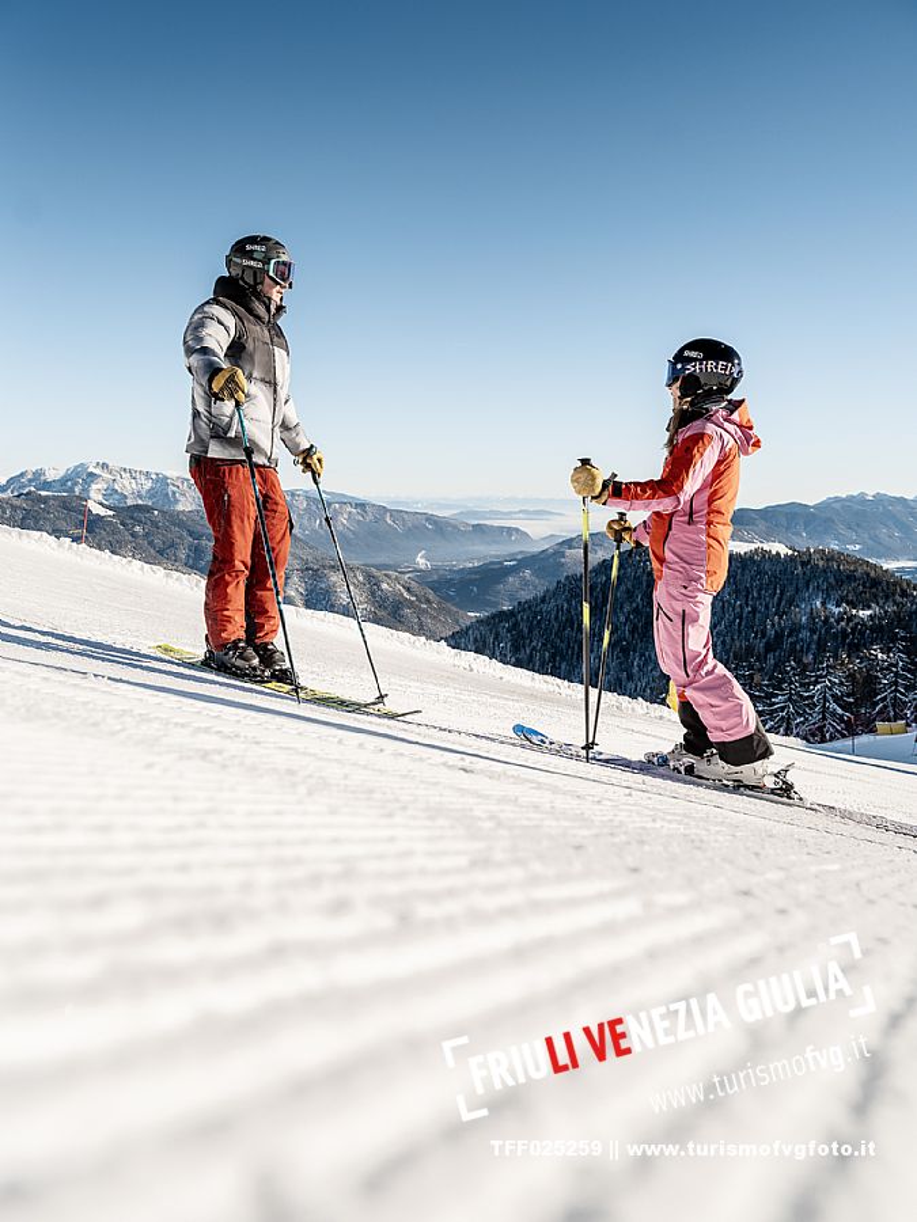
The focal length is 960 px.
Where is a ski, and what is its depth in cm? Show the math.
Location: (659, 769)
Endpoints: (512, 731), (817, 807)
Apparent size = √((817 - 512)² + (807 - 731)²) = 314 px
Real size ≈ 127.1 cm
Depth = focal length × real size / apparent size = 960 × 127.1 / 314 = 388.6 cm
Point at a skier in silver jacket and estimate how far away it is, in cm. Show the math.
Location: (216, 451)
Endpoints: (245, 239), (245, 675)
Apparent size = 675 - 239 = 436 px
Real size ≈ 185.0 cm
Depth = focal length × real size / apparent size = 960 × 185.0 / 436 = 407.3 cm
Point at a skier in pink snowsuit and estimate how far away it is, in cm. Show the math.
Location: (693, 556)
Endpoints: (685, 344), (709, 775)
Apparent size = √((709 - 685)² + (775 - 344)²) = 432 px
Real size ≈ 164.9 cm
Depth = focal length × real size / apparent size = 960 × 164.9 / 432 = 366.4 cm
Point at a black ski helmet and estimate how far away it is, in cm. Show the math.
Location: (704, 371)
Endpoints: (666, 379), (741, 363)
Apparent size = √((741 - 666)² + (379 - 363)²) = 77 px
Real size ≈ 29.0 cm
Depth = focal length × real size / apparent size = 960 × 29.0 / 77 = 361.6 cm
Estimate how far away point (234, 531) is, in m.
4.025
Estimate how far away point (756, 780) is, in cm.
368.6
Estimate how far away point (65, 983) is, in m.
1.265
